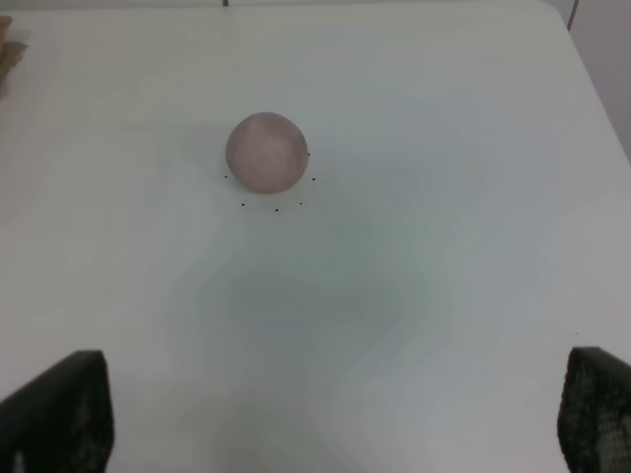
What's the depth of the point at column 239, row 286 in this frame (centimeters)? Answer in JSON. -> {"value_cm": 44.8}
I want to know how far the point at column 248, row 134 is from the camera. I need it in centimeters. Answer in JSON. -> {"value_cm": 47.9}
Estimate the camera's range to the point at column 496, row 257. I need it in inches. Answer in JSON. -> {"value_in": 18.5}
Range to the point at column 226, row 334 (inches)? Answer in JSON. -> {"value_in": 16.6}
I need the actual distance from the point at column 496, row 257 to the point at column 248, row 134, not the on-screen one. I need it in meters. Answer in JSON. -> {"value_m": 0.217}
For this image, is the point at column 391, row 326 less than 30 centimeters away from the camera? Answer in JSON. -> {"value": false}
